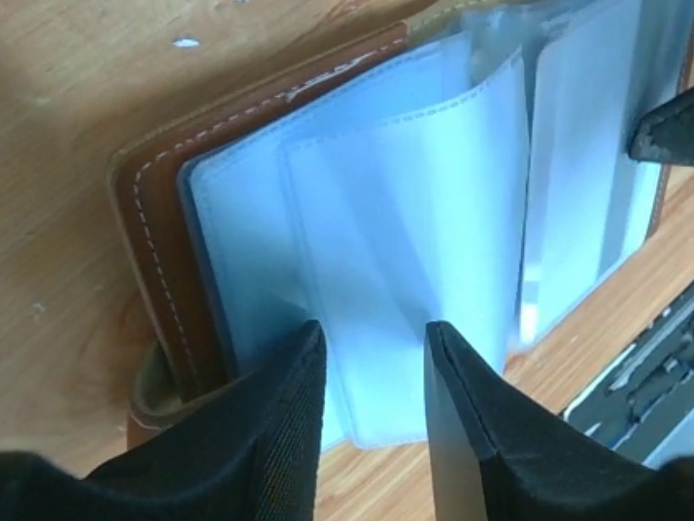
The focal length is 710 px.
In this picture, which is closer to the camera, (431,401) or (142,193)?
(142,193)

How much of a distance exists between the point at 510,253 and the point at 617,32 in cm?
5.5

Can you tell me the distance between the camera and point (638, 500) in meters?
0.038

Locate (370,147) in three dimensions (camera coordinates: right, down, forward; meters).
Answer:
(0.004, -0.020, 0.125)

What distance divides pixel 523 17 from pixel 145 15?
0.073 meters

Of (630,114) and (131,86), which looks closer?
(131,86)

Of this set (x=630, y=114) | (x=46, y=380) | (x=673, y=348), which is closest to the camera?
(x=46, y=380)

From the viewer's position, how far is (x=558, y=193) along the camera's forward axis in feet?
0.549

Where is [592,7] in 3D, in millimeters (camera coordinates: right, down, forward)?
(51, -53, 145)

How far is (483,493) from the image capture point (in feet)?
0.222

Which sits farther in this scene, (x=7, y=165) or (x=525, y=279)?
(x=525, y=279)

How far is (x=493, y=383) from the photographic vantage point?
0.341 feet

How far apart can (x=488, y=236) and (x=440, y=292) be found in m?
0.016

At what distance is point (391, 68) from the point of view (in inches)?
4.87

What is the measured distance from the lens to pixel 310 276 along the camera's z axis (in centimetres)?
13.4

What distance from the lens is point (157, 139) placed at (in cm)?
10.7

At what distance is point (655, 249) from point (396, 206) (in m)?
0.154

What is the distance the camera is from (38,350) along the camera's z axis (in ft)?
0.397

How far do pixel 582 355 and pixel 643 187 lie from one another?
0.270ft

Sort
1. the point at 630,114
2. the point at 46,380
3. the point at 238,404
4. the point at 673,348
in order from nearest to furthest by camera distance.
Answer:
1. the point at 238,404
2. the point at 46,380
3. the point at 630,114
4. the point at 673,348

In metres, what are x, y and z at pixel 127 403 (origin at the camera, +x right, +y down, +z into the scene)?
(-0.042, 0.027, 0.139)

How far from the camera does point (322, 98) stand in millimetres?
119
